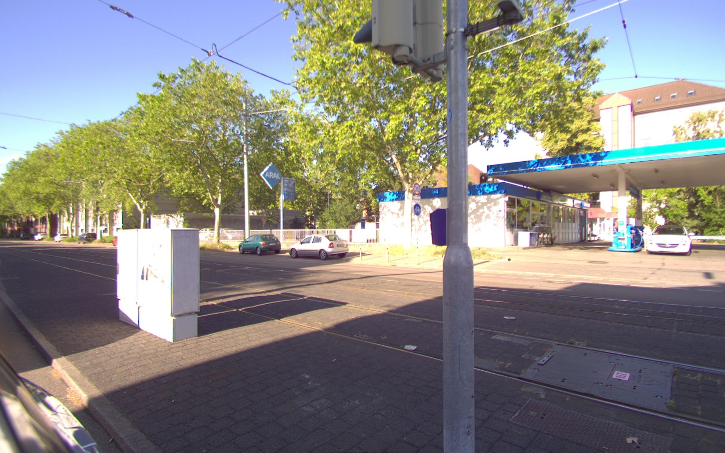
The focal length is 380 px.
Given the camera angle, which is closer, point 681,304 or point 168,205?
point 681,304

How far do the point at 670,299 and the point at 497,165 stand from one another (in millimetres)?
16465

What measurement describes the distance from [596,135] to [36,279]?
68.5 m

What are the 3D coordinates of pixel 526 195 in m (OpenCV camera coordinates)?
(11.49, -1.96, 25.51)

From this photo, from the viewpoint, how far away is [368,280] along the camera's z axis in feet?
35.0

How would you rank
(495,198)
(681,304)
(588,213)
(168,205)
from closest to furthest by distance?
(681,304)
(495,198)
(588,213)
(168,205)

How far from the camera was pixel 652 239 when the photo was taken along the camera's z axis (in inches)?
754

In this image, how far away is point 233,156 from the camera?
32853mm

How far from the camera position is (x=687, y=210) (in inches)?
1672

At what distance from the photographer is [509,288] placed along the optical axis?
29.3 feet

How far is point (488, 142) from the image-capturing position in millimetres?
20994

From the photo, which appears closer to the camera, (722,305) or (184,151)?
(722,305)

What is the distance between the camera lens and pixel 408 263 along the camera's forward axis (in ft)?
59.7

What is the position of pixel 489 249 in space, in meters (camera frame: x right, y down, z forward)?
(7.93, 1.41, 22.47)

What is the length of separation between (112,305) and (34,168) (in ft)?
234

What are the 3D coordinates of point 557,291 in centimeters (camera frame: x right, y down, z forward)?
(444, 143, 833)

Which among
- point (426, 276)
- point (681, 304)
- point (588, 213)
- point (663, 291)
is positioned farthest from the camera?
point (588, 213)

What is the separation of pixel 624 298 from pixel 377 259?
13.9m

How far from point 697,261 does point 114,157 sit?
45.1 meters

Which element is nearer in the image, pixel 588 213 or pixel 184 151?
pixel 184 151

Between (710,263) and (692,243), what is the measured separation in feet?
14.2

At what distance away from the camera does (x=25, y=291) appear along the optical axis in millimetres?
9362

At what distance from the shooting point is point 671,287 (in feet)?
32.2
